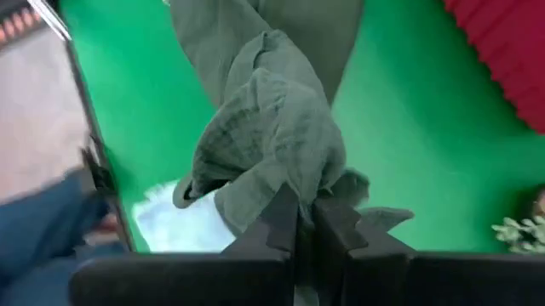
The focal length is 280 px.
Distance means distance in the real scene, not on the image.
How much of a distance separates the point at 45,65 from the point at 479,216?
2111 millimetres

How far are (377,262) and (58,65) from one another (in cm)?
204.6

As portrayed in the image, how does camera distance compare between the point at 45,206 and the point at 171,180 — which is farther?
the point at 45,206

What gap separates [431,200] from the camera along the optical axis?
404mm

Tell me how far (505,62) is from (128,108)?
60.6 centimetres

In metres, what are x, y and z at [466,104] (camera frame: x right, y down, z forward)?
(0.299, -0.076, 0.419)

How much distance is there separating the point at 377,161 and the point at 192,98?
334 millimetres

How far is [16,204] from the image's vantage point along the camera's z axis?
73.4cm

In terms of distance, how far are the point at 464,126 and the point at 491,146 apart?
0.046 metres

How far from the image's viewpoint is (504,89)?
40.3cm

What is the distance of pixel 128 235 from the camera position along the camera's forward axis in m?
0.477

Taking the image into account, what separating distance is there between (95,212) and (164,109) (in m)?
0.503

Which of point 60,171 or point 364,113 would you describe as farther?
point 60,171

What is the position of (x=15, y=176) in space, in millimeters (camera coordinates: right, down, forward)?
(-1402, 124, 1494)

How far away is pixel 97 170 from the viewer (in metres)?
0.468

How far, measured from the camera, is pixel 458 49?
43.7 centimetres

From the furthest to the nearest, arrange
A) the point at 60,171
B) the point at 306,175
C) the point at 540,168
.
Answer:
1. the point at 60,171
2. the point at 540,168
3. the point at 306,175

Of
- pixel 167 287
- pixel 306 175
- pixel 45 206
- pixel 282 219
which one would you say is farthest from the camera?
pixel 45 206

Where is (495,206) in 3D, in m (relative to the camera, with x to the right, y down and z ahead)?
(0.316, 0.075, 0.385)

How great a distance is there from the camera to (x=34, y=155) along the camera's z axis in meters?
1.496

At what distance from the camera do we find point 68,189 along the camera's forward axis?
75.0cm

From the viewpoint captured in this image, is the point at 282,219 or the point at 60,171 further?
the point at 60,171

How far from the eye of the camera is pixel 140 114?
0.503 meters
